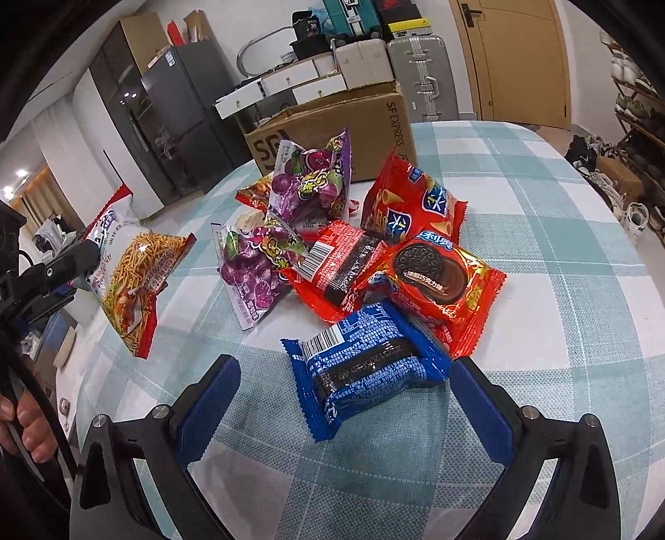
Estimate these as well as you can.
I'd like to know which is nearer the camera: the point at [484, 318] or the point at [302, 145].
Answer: the point at [484, 318]
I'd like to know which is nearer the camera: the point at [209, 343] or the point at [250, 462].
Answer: the point at [250, 462]
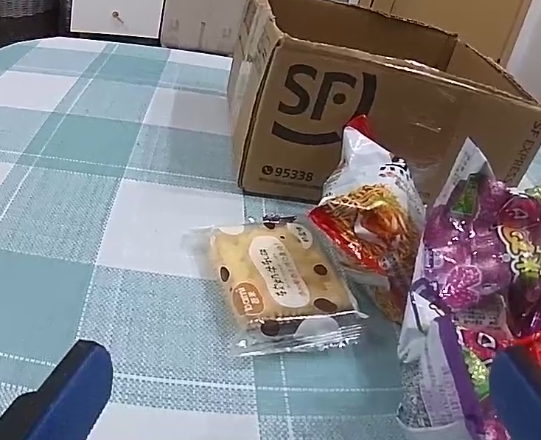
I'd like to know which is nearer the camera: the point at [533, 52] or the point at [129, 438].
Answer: the point at [129, 438]
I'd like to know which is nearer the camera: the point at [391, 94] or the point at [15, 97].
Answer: the point at [391, 94]
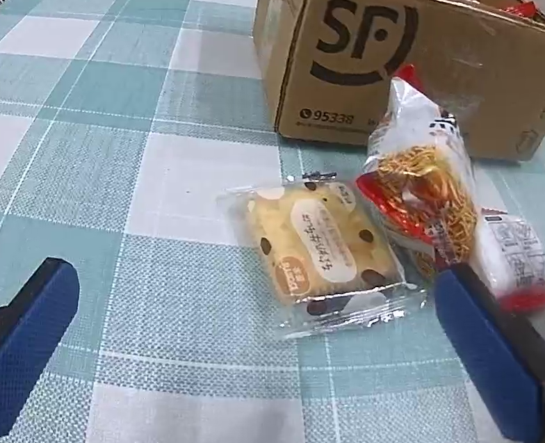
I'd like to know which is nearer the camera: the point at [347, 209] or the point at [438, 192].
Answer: the point at [438, 192]
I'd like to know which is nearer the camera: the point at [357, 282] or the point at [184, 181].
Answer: the point at [357, 282]
